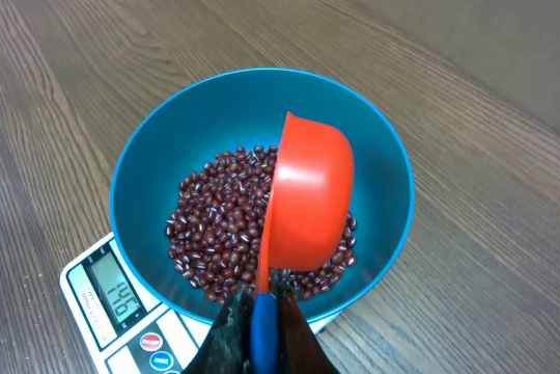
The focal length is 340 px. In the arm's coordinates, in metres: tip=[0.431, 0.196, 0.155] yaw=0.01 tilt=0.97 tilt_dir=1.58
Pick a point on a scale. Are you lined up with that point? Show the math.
Scale: at (143, 339)
Going straight down, the gripper lands at: (269, 354)
Offset right in the image ~ -0.085 m
Offset up in the image ~ 0.008 m
Image right, in the arm's axes = (cos(yaw), sin(yaw)) = (cos(0.01), sin(0.01)) = (1.000, 0.010)
Image up, in the arm's axes = (-sin(yaw), cos(yaw)) = (-0.010, 1.000)
Move = offset right * image right + offset up * image up = -0.085 * (1.000, 0.010) + 0.008 * (-0.010, 1.000) = (-0.085, 0.007) m
New position = tip + move = (0.431, 0.196) + (-0.085, 0.007) = (0.346, 0.203) m
Length of the move = sqrt((-0.085)**2 + 0.007**2) = 0.085 m
Lined up (within 0.02 m)? 0.085 >= 0.02, so no
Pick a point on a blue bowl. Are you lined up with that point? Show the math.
Blue bowl: at (224, 114)
Going straight down, the gripper lands at: (269, 354)
Offset right in the image ~ -0.035 m
Offset up in the image ~ 0.154 m
Image right, in the arm's axes = (cos(yaw), sin(yaw)) = (cos(0.01), sin(0.01)) = (1.000, 0.010)
Image up, in the arm's axes = (-sin(yaw), cos(yaw)) = (-0.010, 1.000)
Move = offset right * image right + offset up * image up = -0.035 * (1.000, 0.010) + 0.154 * (-0.010, 1.000) = (-0.037, 0.154) m
New position = tip + move = (0.431, 0.196) + (-0.037, 0.154) = (0.394, 0.350) m
Length of the move = sqrt((-0.037)**2 + 0.154**2) = 0.158 m
Lined up (within 0.02 m)? 0.158 >= 0.02, so no
